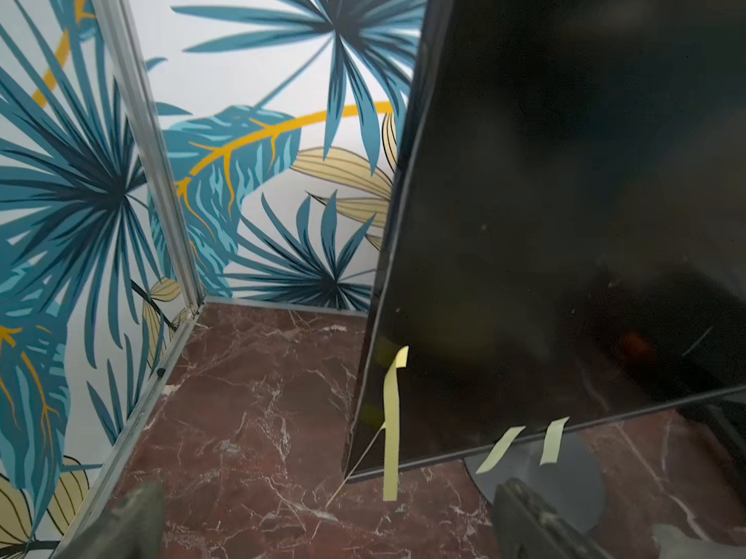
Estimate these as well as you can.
Q: How far left or right of the fingertips is the pale green sticky note near (552, 437)?
A: 23.7 centimeters to the right
Q: How far left or right of the fingertips is the pale yellow sticky note near (515, 431)?
A: 18.3 centimeters to the right
Q: What's the depth to the pale yellow sticky note near (515, 431)?
A: 33.6 centimeters
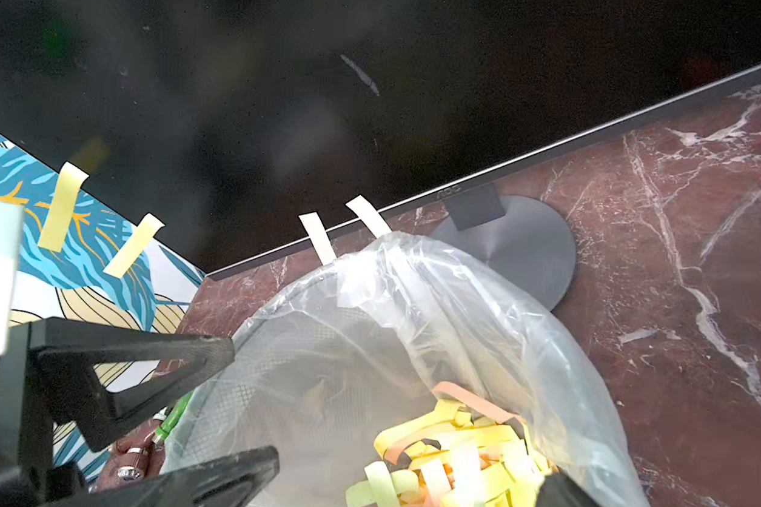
Q: How far left or right of the fingertips is the pale yellow sticky note near (59, 219)?
A: 27.3 centimeters to the left
Q: What's the depth to the pale yellow sticky note near (59, 219)?
A: 36.3 centimeters
